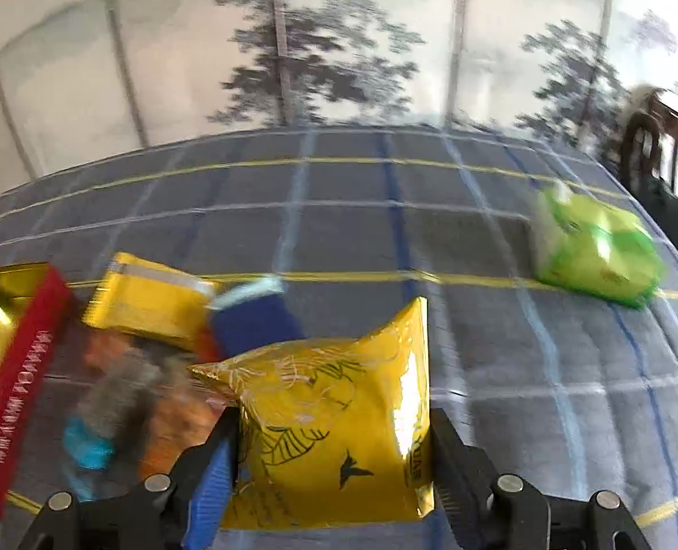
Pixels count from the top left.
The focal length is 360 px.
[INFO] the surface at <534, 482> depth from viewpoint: 0.16 m.
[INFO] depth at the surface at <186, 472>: 0.07 m.
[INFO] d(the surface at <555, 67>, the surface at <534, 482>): 1.17 m.
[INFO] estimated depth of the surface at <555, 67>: 0.82 m.
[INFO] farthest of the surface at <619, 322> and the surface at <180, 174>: The surface at <180, 174>.
